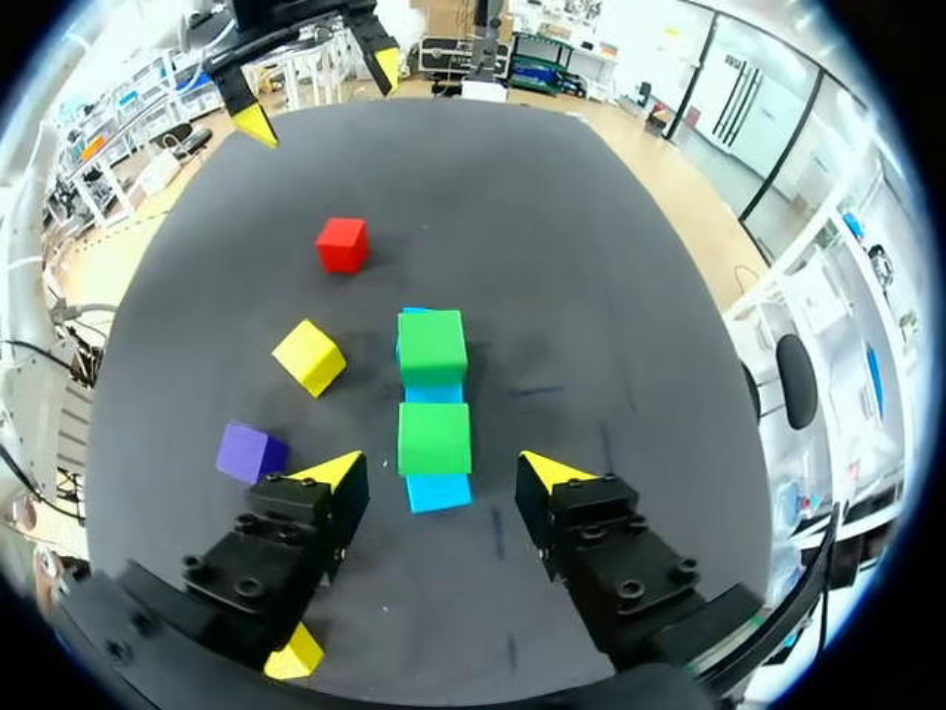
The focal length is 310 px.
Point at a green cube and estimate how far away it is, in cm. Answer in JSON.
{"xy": [432, 429], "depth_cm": 12.4}
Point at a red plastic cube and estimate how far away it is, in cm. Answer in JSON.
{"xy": [343, 240], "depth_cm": 20.7}
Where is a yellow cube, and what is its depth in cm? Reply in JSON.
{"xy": [306, 351], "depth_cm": 16.5}
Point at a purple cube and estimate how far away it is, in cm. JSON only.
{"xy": [252, 454], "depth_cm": 13.4}
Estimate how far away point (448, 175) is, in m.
0.30
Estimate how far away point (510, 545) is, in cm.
15.3
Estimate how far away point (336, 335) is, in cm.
20.6
